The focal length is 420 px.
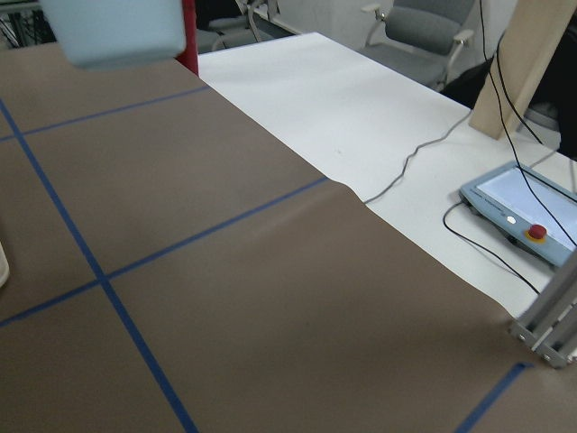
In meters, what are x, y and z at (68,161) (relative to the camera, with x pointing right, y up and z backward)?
(-0.378, 0.093, -0.713)

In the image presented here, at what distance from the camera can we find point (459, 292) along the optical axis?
57.1 centimetres

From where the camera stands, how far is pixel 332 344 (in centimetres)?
49.6

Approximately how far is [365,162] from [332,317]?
528 millimetres

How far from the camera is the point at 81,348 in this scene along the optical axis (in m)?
0.464

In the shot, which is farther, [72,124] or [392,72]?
[392,72]

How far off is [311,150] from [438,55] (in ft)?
5.761

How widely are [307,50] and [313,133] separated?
550 mm

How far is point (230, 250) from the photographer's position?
592 millimetres

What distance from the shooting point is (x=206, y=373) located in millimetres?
455

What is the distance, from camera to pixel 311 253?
601 millimetres

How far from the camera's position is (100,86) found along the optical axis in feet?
3.004

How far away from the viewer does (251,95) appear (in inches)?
46.07

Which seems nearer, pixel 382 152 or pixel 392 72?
pixel 382 152

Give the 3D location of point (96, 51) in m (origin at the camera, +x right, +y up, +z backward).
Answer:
(-0.106, 0.089, -0.228)

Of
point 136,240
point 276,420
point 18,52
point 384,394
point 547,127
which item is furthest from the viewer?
point 547,127

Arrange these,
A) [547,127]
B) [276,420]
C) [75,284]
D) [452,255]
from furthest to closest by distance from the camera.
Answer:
[547,127]
[452,255]
[75,284]
[276,420]

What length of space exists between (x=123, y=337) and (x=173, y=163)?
343 mm

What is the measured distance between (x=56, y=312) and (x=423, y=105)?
107.5 centimetres

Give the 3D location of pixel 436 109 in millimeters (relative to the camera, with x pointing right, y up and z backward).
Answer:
(423, 303, -1199)

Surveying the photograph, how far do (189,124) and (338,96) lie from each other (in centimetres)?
53.3

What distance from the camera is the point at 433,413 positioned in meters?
0.444

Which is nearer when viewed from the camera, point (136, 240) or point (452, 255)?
point (136, 240)
